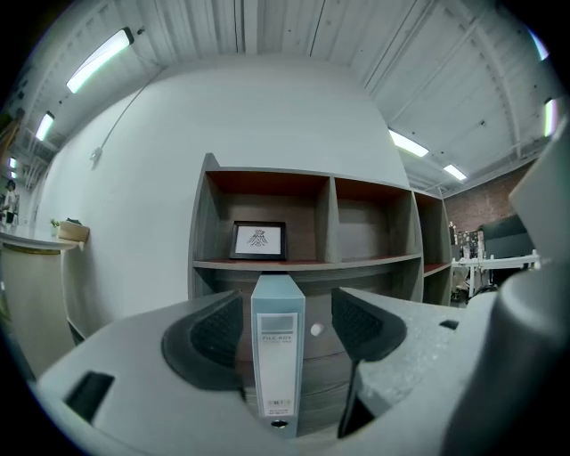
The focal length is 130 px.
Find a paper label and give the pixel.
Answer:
(278,343)

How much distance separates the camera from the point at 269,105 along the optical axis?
0.502 m

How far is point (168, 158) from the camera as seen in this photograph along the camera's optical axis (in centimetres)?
40.1

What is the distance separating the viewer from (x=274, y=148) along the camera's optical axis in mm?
457

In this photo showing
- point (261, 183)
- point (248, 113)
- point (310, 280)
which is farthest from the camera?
point (248, 113)

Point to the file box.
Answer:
[278,382]

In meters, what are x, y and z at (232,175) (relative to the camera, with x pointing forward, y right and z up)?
(0.292, -0.128, 0.120)

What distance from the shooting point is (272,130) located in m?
0.472

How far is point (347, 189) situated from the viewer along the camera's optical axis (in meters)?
0.366

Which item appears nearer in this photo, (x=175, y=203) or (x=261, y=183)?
(x=261, y=183)

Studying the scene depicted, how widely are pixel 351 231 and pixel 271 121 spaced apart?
1.781ft

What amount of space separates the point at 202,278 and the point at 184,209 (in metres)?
0.250

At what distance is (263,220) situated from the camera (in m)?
0.399

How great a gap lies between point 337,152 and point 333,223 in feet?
1.231

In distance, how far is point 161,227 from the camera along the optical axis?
1.173 ft

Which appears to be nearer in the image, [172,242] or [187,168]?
[172,242]

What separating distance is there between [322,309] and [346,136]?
2.308ft

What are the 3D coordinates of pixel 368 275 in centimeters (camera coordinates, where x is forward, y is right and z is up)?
(39.9, 27.7, -16.8)

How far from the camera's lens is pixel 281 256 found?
34.7cm
